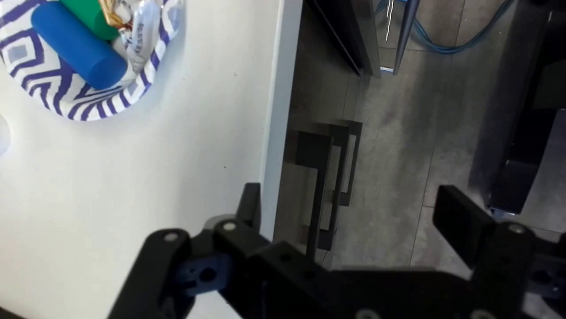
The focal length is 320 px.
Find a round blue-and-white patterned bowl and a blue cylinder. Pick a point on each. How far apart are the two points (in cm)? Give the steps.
Round blue-and-white patterned bowl: at (44, 74), depth ≈ 22.9 cm
Blue cylinder: at (99, 64), depth ≈ 21.7 cm
Gap across the image ≈ 4.6 cm
Depth gap = 22.9 − 21.7 = 1.2 cm
Total distance = √(gap across the image² + depth gap²) = √(4.6² + 1.2²) = 4.8 cm
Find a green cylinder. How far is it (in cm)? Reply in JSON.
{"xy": [108, 33], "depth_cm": 22.5}
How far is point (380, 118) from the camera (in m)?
1.031
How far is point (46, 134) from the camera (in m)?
0.276
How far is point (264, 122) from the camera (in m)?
0.214
